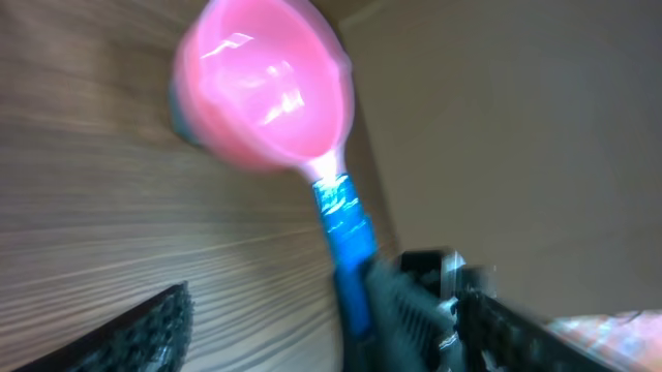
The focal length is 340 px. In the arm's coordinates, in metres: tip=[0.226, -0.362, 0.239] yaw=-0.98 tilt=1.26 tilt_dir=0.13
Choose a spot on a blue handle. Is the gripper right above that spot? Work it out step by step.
Blue handle: pixel (355, 238)
Going straight down, the gripper lands at: (17, 353)
Error right in the image ≈ 0.045 m
Error up in the image ≈ 0.042 m
Image right, in the arm's axes = (cos(yaw), sin(yaw)) = (cos(-0.98), sin(-0.98)) = (0.557, -0.830)
Image up, in the arm's axes = (-sin(yaw), cos(yaw)) = (0.830, 0.557)
Move = error right * image right + error up * image up = 0.045 * (0.557, -0.830) + 0.042 * (0.830, 0.557) = (0.060, -0.014) m
Target = tip + move = (0.226, -0.362) + (0.060, -0.014) = (0.286, -0.376) m
Length of the move = sqrt(0.060^2 + (-0.014)^2) = 0.062 m
Lined up (within 0.02 m)? 0.062 >= 0.02, so no
